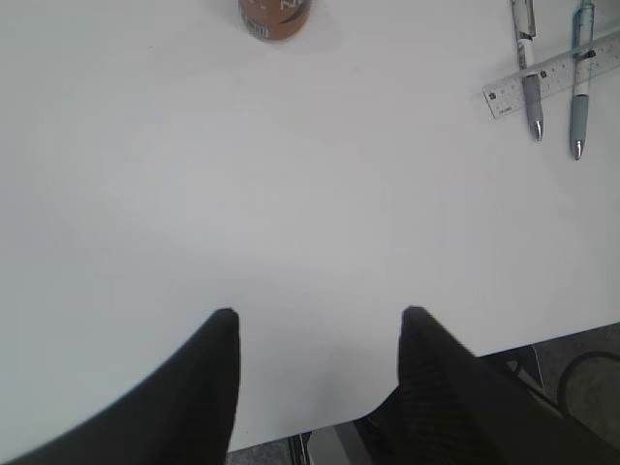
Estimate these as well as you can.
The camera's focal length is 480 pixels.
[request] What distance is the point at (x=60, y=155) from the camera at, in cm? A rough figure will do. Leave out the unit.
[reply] 37
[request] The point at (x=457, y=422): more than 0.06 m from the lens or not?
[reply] Yep
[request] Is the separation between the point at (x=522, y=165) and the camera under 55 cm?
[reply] Yep
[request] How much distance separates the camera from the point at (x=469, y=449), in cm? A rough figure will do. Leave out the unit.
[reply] 7
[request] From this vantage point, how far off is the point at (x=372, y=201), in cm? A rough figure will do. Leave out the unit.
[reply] 40
